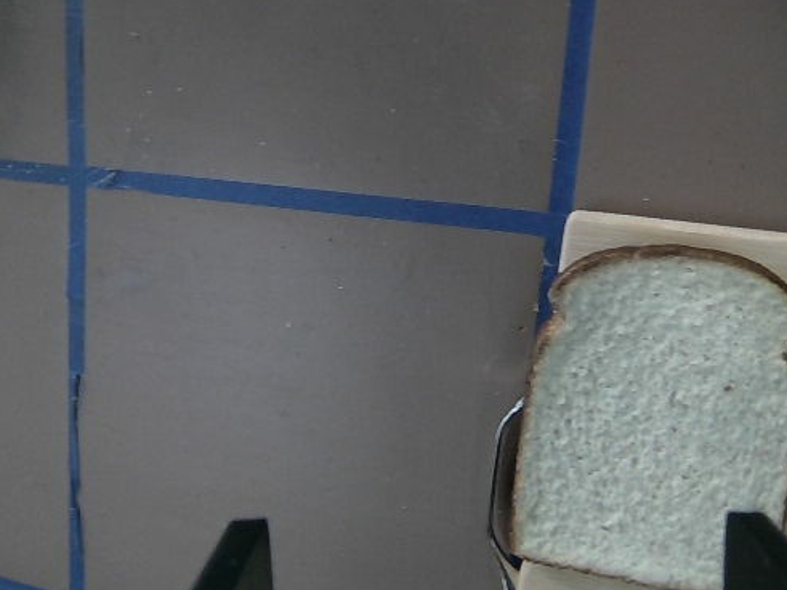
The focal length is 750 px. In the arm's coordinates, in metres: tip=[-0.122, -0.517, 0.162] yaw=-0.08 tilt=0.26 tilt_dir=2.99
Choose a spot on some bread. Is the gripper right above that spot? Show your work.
Bread: at (664, 414)
Going straight down, the gripper lands at: (558, 376)
Gap right in the picture ≈ 0.039 m
Gap up in the picture ≈ -0.013 m
Picture right, in the arm's axes = (cos(yaw), sin(yaw)) = (cos(-0.08), sin(-0.08)) = (0.997, -0.080)
Picture up, in the arm's axes = (-sin(yaw), cos(yaw)) = (0.080, 0.997)
Move = gap right × picture right + gap up × picture up = 0.039 × (0.997, -0.080) + (-0.013) × (0.080, 0.997) = (0.038, -0.016) m
Target = tip + move = (-0.122, -0.517) + (0.038, -0.016) = (-0.084, -0.533) m
Distance to move = √(0.038² + (-0.016)²) = 0.041 m
Lined up (within 0.02 m)? 0.041 ≥ 0.02, so no
